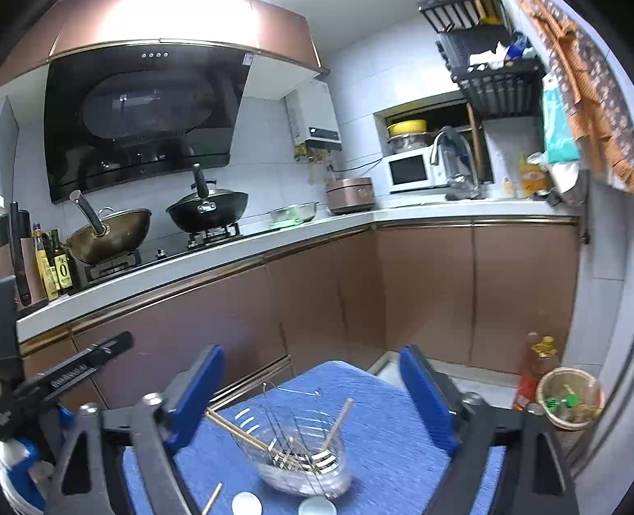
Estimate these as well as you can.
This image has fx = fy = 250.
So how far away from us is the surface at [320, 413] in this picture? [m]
0.43 m

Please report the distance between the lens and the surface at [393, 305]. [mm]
1168 mm

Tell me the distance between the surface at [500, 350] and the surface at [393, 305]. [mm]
569 mm

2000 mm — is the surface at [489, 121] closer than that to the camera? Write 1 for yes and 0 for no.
1

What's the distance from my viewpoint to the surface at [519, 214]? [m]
0.67 m

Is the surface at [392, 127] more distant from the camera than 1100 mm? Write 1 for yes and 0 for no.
1

